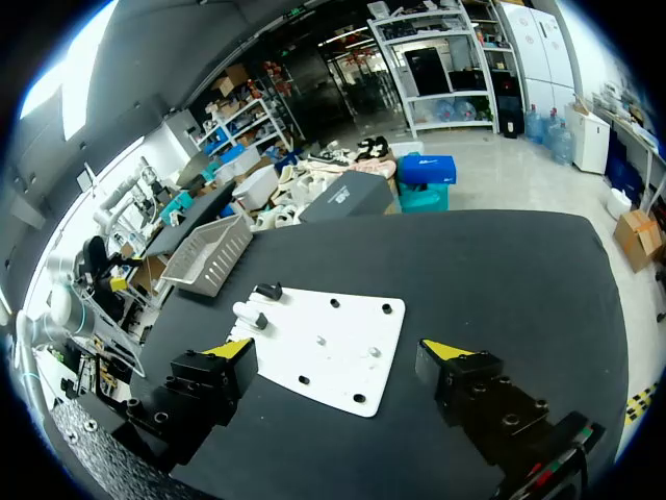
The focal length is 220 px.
[request] Does the spot at [241, 108] sit beyond the 6 m mark from the camera?
[reply] no
[request] Report the depth value at the spot at [452, 228]. Give it in m. Digits only.
[reply] 0.34
[request] I want to know how far the spot at [395, 283] is from the camera. Give it in m. Digits only.
[reply] 0.31
[request] What distance is the spot at [274, 378] from the camera at, in m? Digits only.
[reply] 0.28
[request] Where along the depth axis is the spot at [490, 110], counting from the camera, in m? Digits only.
[reply] 1.75
